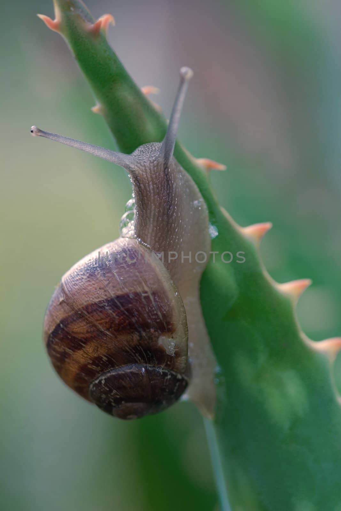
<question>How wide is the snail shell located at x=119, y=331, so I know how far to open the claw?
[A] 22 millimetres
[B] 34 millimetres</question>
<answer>[A] 22 millimetres</answer>
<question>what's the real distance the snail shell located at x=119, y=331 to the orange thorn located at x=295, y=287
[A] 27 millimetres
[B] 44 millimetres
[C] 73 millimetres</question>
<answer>[A] 27 millimetres</answer>
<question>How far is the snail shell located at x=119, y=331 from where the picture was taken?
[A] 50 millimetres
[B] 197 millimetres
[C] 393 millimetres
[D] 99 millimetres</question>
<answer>[D] 99 millimetres</answer>
